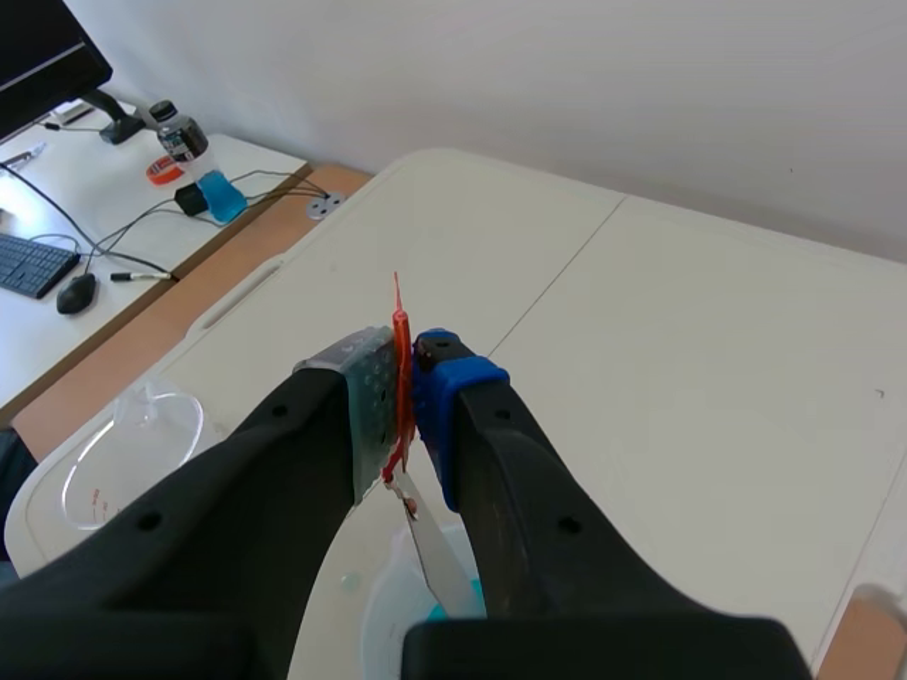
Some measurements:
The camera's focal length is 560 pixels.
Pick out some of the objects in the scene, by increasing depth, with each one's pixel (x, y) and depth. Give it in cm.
1. clear measuring cup: [153, 428], 37.2 cm
2. plastic bottle: [183, 139], 92.9 cm
3. black computer mouse: [77, 293], 98.9 cm
4. black power adapter: [190, 200], 106.4 cm
5. black keyboard: [29, 268], 110.3 cm
6. black monitor: [47, 60], 115.3 cm

